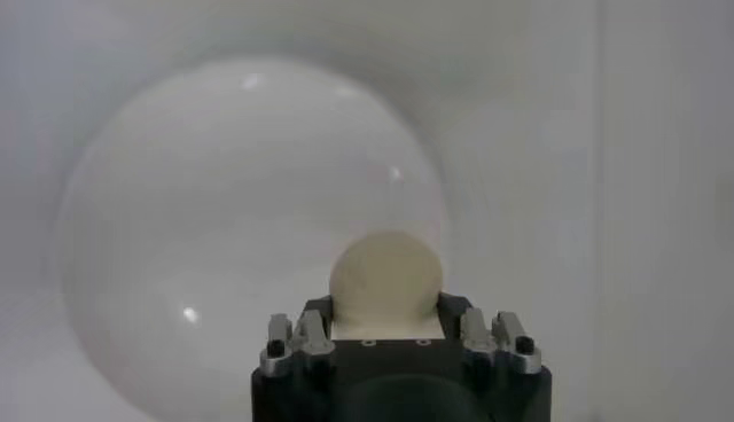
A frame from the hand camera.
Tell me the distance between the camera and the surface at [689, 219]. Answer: 0.487 meters
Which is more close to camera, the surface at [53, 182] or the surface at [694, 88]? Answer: the surface at [53, 182]
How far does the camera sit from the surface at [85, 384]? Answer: 0.292 meters
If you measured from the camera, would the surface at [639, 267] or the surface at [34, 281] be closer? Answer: the surface at [34, 281]
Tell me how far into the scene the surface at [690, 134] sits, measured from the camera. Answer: 0.479 meters
